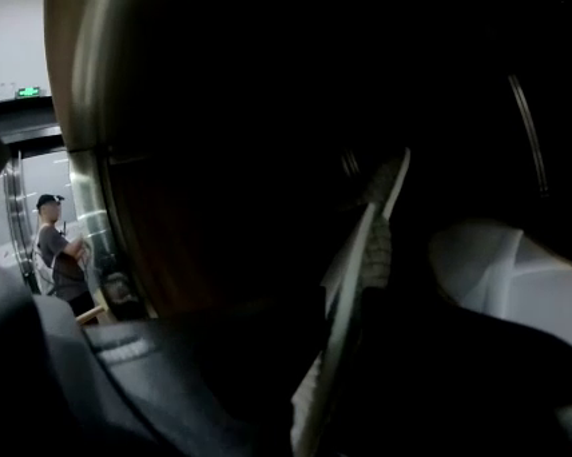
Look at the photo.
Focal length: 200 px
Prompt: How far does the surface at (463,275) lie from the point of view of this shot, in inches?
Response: Roughly 4.8 inches from the viewpoint.

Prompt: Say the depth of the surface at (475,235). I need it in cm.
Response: I'd say 13.2 centimetres.

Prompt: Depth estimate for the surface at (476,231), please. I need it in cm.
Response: I'd estimate 13.3 centimetres.

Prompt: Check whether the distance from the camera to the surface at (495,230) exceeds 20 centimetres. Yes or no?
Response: No

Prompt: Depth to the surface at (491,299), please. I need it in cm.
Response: It's about 8.9 centimetres away.

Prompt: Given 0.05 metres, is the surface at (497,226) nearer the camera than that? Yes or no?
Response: No

